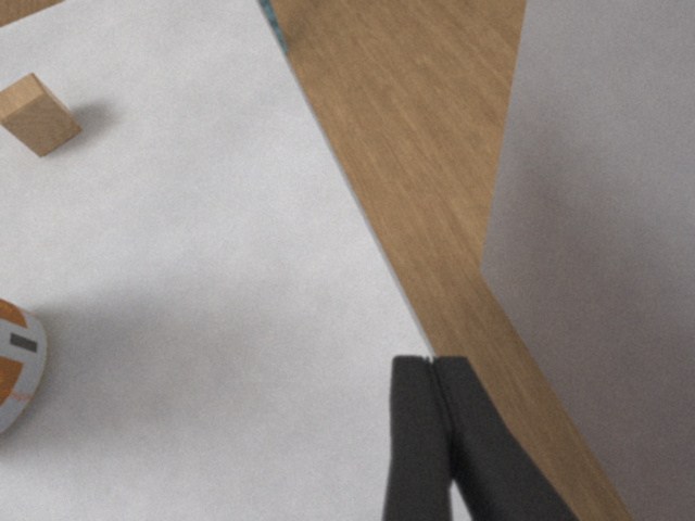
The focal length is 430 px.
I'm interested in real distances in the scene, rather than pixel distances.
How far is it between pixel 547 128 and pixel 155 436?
60.1 cm

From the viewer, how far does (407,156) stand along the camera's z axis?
138.8 cm

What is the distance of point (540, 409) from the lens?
38.19 inches

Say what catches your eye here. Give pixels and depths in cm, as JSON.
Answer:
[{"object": "cube", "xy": [36, 115], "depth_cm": 24.0}]

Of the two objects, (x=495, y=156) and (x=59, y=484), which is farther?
(x=495, y=156)

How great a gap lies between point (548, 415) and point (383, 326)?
0.963 metres

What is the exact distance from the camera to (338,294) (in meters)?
0.177

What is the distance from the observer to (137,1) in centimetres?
32.6

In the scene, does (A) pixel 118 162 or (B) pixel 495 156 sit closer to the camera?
(A) pixel 118 162

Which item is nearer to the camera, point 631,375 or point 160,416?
point 160,416

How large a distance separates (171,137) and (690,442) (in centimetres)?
71.7

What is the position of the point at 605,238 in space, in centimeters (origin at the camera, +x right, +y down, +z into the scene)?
(34.0, -2.9, 56.3)

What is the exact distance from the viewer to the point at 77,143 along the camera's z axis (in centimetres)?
25.7

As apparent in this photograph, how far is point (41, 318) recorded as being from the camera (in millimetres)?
200

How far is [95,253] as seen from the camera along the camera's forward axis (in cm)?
21.3

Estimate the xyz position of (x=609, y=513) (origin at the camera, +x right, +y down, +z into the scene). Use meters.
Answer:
(0.526, 0.509, 0.859)

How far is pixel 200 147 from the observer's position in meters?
0.236
